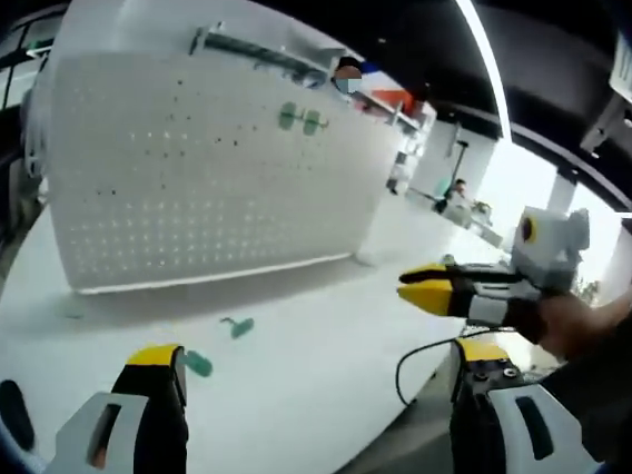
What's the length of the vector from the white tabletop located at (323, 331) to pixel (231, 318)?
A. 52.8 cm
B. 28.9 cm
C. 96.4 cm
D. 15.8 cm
D.
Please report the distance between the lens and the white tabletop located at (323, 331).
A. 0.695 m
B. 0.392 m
B.
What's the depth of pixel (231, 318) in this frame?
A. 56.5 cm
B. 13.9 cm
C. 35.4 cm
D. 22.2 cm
C.
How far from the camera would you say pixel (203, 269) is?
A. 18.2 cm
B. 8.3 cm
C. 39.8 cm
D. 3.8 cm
C.
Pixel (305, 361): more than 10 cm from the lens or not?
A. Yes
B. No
A.
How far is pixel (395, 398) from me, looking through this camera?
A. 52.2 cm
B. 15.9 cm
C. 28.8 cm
C.
